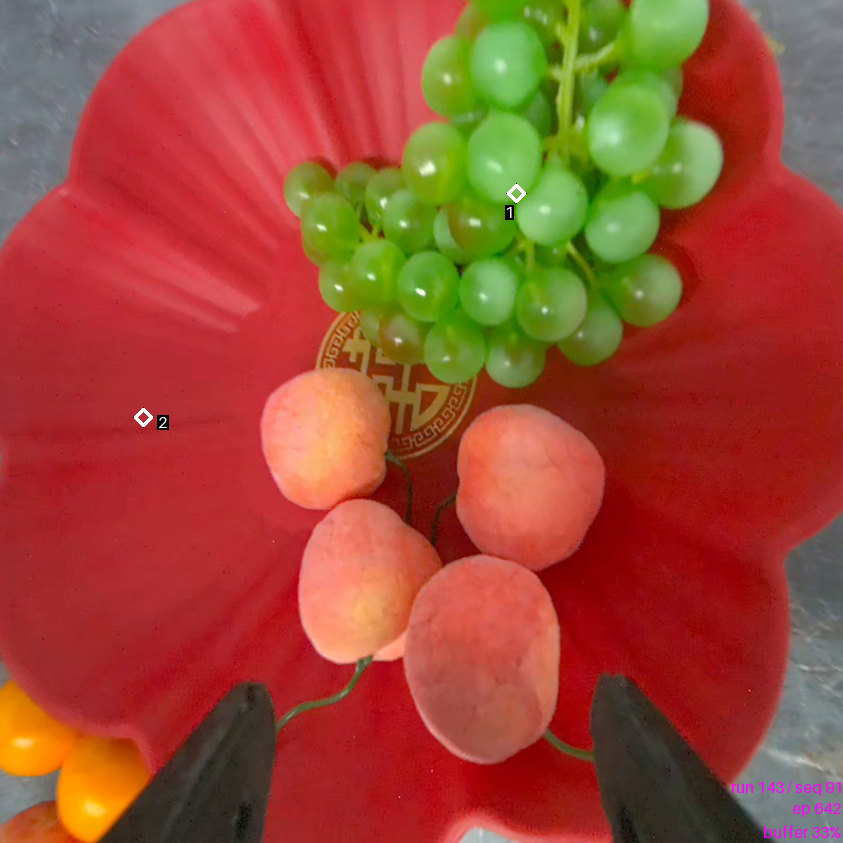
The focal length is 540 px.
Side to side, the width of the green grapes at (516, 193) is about 0.017 m.
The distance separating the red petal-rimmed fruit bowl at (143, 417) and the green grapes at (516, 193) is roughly 0.145 m.
